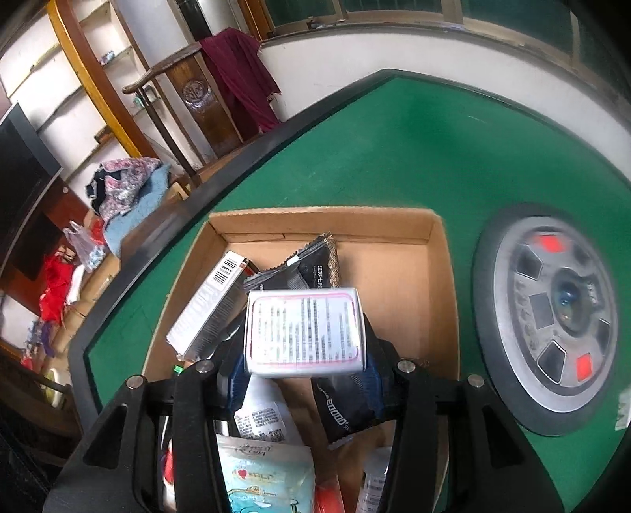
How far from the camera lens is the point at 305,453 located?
98 mm

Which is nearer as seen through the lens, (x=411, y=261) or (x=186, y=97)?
(x=411, y=261)

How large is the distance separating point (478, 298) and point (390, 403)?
0.432ft

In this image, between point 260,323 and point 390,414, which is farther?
point 260,323

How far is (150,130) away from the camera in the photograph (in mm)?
1248

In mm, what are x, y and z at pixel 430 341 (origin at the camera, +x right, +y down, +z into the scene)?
(83, 53, 137)

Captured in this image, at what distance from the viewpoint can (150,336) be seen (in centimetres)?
20.1

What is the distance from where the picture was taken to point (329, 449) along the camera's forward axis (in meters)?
0.11

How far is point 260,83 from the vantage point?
2.434 feet

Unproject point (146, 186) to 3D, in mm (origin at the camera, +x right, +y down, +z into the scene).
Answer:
(-932, -435, 1187)

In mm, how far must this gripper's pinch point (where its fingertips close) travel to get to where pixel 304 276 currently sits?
42

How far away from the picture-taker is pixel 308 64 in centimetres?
113.6

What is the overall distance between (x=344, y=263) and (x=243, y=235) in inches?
3.84

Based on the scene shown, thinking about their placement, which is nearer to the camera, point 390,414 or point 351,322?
point 390,414

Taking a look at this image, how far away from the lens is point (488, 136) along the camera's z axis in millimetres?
235

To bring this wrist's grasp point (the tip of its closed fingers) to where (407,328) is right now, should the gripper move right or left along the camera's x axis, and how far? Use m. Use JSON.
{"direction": "right", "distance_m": 0.069}

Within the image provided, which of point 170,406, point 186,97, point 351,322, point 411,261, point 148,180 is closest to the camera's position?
point 170,406

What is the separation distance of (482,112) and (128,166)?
4.975 ft

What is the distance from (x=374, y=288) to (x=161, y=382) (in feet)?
0.48

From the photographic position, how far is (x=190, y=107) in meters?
0.68

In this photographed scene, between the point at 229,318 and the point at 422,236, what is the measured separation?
16.3 centimetres

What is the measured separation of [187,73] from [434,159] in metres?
0.87

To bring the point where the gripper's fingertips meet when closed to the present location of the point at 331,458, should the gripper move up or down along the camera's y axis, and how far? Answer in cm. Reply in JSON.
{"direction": "down", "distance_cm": 8.4}

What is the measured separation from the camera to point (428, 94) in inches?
13.08

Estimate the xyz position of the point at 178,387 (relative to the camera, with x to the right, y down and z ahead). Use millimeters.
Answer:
(-39, 40, 62)

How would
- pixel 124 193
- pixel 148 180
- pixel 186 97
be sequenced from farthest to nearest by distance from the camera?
pixel 148 180, pixel 124 193, pixel 186 97

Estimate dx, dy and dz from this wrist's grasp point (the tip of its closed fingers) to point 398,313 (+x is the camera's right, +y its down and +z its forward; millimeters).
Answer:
(64, 1, 26)
